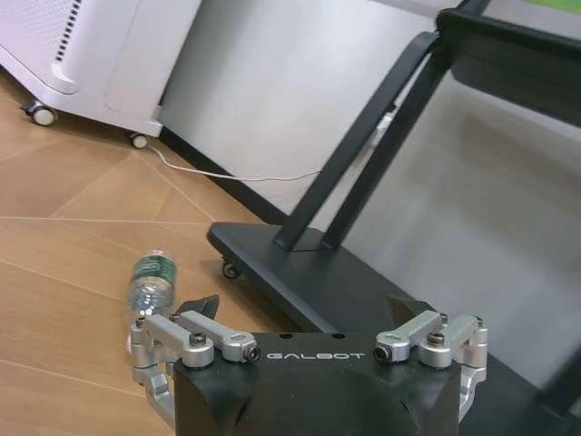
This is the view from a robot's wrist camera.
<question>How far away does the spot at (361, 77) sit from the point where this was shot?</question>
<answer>Roughly 96.9 centimetres.</answer>
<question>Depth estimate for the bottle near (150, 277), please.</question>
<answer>Depth: 45.3 centimetres.</answer>
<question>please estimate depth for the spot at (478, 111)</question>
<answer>82.2 centimetres, roughly.</answer>
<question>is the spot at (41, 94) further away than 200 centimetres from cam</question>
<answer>no</answer>
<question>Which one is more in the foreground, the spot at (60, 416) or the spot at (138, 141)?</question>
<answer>The spot at (60, 416), by the look of it.</answer>
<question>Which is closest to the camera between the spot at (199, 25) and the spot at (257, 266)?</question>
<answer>The spot at (257, 266) is nearer the lens.</answer>
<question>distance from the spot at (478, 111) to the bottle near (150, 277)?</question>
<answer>It comes to 79.3 centimetres.</answer>
